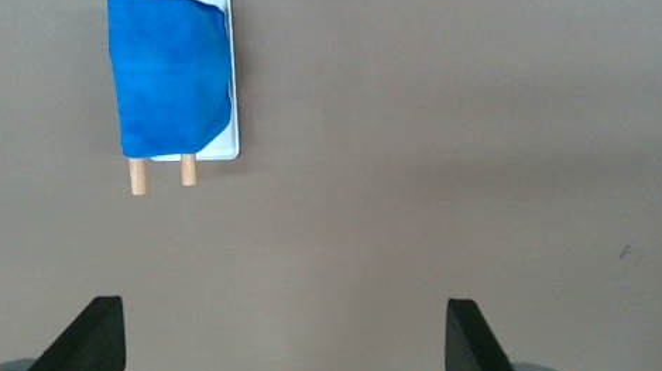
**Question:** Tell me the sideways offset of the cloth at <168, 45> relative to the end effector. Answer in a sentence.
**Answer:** Lining my fingers up with the cloth at <168, 45> takes a sideways move of 12.6 centimetres to the left.

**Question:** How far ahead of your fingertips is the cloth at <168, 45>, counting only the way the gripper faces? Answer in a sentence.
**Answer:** The along-axis distance from the fingertips to the cloth at <168, 45> works out to 33.9 centimetres.

